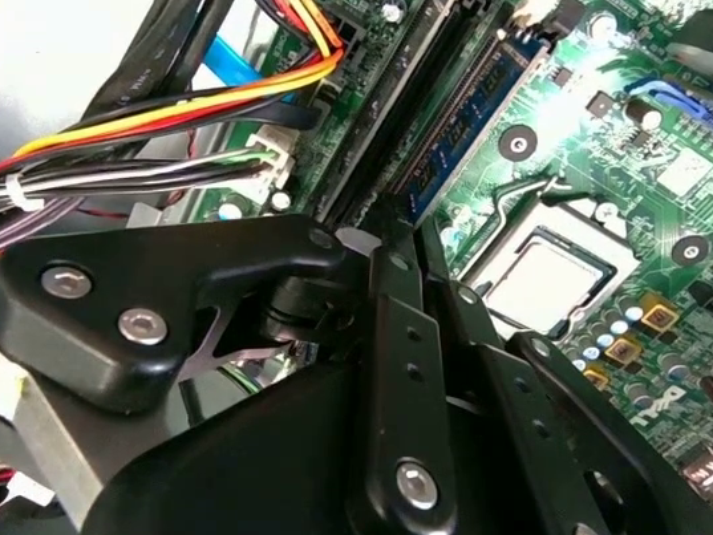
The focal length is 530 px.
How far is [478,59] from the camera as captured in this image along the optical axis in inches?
5.77

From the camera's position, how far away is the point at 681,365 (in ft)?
0.670

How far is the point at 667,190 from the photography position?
16.9cm

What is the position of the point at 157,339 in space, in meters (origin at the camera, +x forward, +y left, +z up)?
(0.073, 0.028, -0.010)

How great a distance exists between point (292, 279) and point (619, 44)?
0.381ft

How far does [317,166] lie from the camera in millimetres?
170

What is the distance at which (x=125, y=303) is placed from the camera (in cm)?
7.6

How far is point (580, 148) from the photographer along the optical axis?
0.163 meters

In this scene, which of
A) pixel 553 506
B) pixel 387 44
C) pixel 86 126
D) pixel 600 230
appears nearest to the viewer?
pixel 553 506

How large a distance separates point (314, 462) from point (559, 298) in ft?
0.466

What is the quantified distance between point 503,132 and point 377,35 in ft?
0.158

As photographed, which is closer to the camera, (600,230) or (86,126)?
(86,126)

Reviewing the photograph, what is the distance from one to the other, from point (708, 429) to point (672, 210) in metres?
0.115

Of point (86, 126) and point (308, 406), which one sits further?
point (86, 126)

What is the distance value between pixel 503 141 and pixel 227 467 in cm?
13.3

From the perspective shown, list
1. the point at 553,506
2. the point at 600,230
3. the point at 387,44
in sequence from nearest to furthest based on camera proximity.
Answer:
the point at 553,506 < the point at 387,44 < the point at 600,230

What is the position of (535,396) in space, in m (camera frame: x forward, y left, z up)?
(0.093, -0.032, -0.023)

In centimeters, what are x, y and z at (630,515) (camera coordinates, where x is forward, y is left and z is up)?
(9.2, -4.9, -4.4)

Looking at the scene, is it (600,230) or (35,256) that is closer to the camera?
(35,256)

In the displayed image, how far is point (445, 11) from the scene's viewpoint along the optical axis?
0.379 feet

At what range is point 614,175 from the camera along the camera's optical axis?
168mm

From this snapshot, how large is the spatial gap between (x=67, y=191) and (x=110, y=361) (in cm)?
7.1

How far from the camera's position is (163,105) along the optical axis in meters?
0.114
